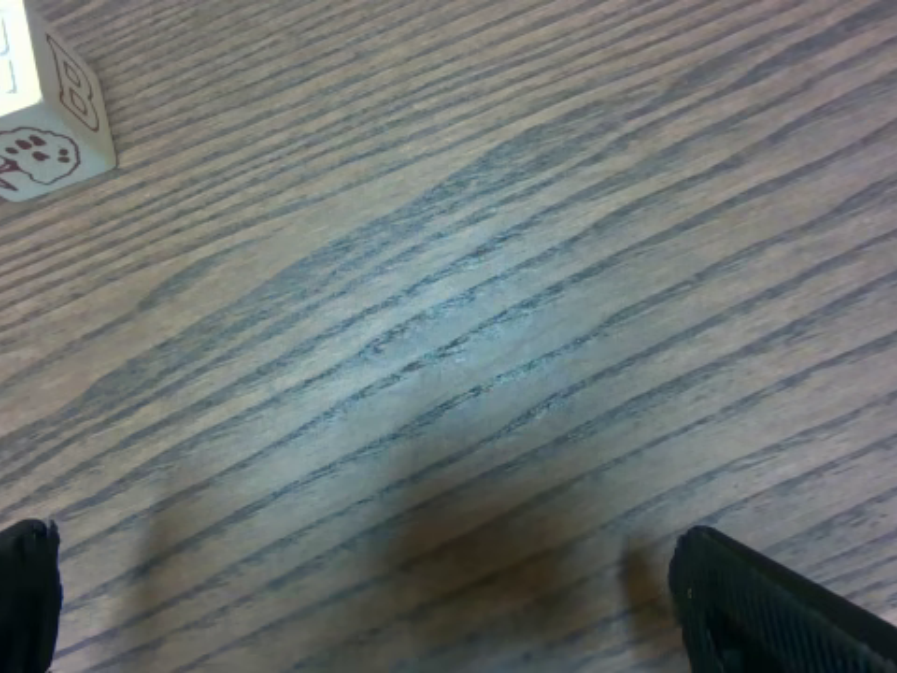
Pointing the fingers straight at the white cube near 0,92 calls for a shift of 0.080 metres left and 0.065 metres up.
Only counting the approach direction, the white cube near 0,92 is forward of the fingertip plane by 0.063 metres.
